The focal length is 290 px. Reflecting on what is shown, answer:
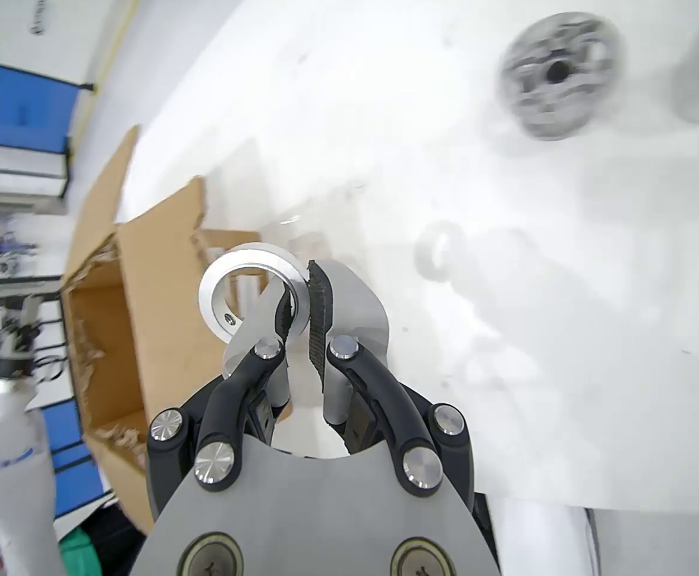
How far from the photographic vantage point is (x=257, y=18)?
0.322 meters

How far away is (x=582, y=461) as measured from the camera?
0.650 ft

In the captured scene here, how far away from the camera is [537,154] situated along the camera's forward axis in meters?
0.191

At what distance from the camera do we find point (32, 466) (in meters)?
0.420

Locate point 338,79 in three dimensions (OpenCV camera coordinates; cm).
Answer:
(-1.3, -21.1, 27.2)

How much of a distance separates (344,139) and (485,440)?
29.6 cm

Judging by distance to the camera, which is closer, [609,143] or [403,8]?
[609,143]

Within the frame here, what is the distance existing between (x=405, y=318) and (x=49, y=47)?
13.001 feet

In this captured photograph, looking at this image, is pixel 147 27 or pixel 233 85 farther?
pixel 147 27

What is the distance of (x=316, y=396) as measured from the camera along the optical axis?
1.120 ft

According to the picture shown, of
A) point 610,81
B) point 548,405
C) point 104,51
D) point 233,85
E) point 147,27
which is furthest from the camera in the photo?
point 104,51

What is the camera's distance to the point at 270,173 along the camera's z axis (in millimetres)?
344

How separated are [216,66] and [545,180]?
0.458m

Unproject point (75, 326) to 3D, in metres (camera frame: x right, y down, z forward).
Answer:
(-0.419, 0.061, 0.400)

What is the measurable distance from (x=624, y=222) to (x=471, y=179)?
0.100m

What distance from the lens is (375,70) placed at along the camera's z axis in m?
0.249

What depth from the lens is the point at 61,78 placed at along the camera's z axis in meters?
2.329
